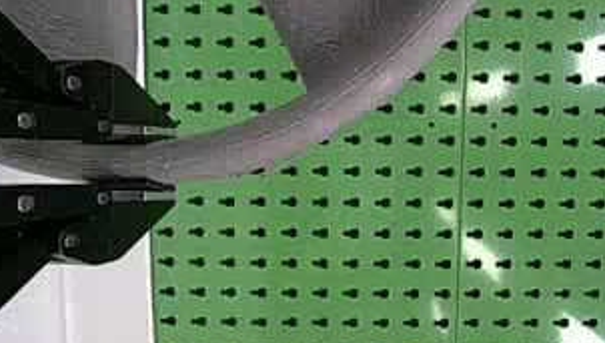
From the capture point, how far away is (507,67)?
645mm

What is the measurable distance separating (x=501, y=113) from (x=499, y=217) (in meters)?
0.167

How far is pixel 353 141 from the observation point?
68.8 centimetres

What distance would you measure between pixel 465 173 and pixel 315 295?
31.3 cm

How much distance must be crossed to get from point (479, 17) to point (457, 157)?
222mm

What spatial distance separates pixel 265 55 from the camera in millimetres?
680

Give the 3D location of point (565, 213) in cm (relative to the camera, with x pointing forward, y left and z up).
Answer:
(65.7, -42.5, -6.9)

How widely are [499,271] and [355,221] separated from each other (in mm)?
250

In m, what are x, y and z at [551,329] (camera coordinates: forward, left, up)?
(0.676, -0.411, -0.262)

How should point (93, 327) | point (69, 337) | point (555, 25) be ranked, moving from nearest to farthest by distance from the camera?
point (69, 337), point (93, 327), point (555, 25)

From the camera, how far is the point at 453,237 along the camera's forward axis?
0.679 metres

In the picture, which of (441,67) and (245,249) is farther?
(245,249)

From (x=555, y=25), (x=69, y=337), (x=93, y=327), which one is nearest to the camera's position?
(x=69, y=337)

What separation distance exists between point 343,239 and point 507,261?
0.272m

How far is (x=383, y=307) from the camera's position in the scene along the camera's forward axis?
701 millimetres

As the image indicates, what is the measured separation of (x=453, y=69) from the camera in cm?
65.4

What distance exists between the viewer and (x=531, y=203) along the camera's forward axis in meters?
0.664

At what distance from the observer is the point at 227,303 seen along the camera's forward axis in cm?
72.5

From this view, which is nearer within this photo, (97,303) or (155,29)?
(97,303)

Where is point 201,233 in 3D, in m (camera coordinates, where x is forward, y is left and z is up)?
(0.725, 0.162, -0.100)

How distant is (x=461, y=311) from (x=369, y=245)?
0.617 ft

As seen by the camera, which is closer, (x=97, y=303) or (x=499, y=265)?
(x=97, y=303)

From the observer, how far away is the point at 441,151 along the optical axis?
0.669 metres
